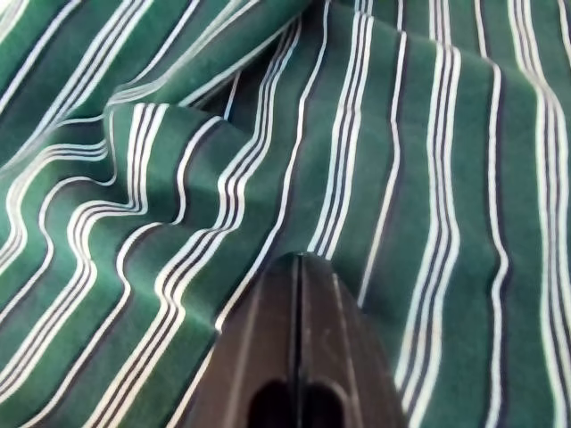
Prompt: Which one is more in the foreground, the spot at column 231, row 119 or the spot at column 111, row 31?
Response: spot at column 231, row 119

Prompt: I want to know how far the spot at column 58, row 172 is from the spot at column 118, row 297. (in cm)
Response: 5.6

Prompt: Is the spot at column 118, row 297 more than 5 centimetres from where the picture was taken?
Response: Yes.

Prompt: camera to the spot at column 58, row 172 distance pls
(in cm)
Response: 10.5

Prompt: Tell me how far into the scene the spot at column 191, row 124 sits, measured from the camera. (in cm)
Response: 10.7

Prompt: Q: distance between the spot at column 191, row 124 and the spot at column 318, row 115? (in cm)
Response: 5.2

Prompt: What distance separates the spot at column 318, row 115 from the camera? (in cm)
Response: 11.4

